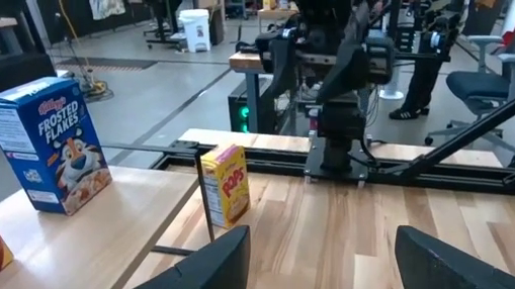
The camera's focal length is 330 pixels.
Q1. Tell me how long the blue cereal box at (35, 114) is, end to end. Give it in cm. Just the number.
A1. 12.9

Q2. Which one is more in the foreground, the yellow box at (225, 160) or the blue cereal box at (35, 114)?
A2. blue cereal box

